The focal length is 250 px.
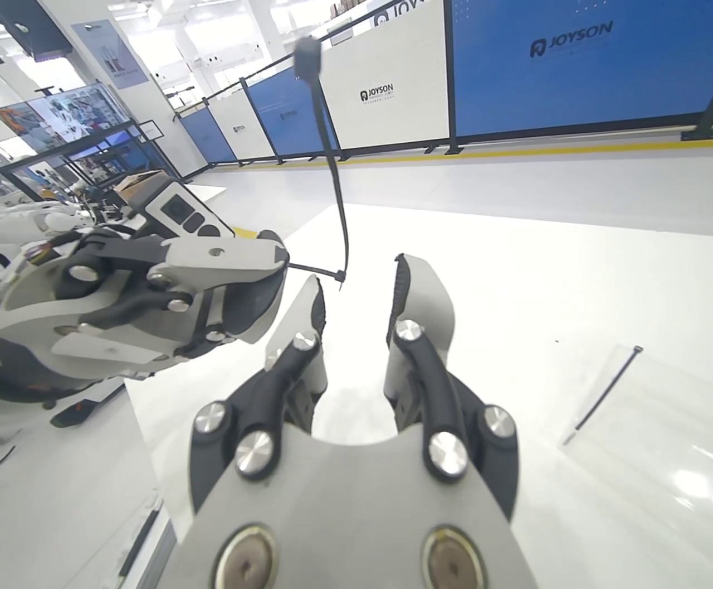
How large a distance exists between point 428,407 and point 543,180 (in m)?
2.036

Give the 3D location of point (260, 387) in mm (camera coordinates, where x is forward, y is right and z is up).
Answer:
(73, -33, -33)

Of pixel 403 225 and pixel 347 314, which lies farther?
pixel 403 225

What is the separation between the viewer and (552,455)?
0.206 m

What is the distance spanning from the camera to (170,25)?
12.129ft

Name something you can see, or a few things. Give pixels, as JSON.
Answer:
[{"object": "clear sheet", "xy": [658, 401]}, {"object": "black zip tie", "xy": [337, 189]}]

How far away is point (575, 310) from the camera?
0.288m

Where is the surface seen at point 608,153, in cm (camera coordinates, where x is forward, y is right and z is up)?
(162.3, 154.9, 80.8)

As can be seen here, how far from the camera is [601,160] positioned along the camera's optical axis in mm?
1595

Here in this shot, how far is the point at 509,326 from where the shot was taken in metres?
0.297

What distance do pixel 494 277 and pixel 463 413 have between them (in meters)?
0.320

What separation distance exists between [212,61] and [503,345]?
579.1 centimetres

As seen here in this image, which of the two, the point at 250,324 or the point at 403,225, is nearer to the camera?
the point at 250,324

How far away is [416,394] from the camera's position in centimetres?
7.4

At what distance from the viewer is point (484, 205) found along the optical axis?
1631 mm

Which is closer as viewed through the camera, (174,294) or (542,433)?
(174,294)

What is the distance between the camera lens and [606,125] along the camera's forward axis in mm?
1709

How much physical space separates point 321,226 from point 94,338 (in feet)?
1.700
